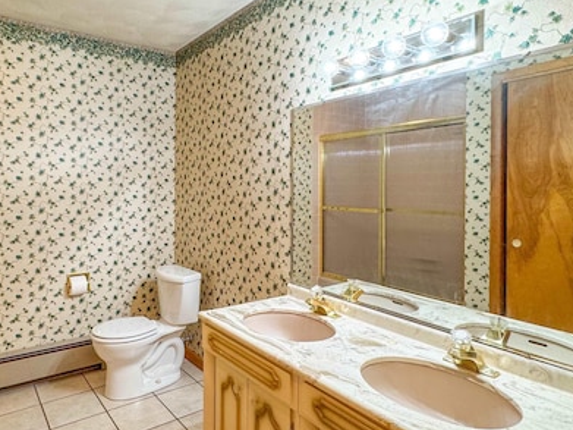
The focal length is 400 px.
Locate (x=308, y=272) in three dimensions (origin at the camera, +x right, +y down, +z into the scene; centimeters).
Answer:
(10, 31, 218)

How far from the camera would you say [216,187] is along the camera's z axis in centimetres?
281

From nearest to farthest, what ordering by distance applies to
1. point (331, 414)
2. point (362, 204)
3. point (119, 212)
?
point (331, 414), point (362, 204), point (119, 212)

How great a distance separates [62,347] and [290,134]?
7.21 ft

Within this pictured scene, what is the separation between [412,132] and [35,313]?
2649 mm

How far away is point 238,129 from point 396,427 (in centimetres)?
199

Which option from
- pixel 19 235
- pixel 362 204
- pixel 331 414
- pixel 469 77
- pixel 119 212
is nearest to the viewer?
pixel 331 414

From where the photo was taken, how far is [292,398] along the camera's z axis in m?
1.39

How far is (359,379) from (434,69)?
1193mm

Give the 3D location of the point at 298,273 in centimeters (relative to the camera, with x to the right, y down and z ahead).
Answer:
(5, 33, 222)

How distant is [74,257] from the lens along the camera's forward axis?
2746mm

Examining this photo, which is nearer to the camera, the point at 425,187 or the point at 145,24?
the point at 425,187

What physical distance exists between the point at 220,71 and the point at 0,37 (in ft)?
4.80

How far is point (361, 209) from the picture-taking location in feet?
6.46

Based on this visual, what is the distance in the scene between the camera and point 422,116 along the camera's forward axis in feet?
5.58

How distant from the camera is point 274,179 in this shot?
2.36 meters

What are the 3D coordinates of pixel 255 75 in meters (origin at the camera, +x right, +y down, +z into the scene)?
(-0.21, -0.85, 2.45)

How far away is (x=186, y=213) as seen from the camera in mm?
3130

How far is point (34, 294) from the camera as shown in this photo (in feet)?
8.45

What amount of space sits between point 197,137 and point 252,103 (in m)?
0.70

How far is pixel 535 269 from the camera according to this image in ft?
4.72

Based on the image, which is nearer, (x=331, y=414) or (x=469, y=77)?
(x=331, y=414)

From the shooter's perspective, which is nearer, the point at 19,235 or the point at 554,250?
the point at 554,250
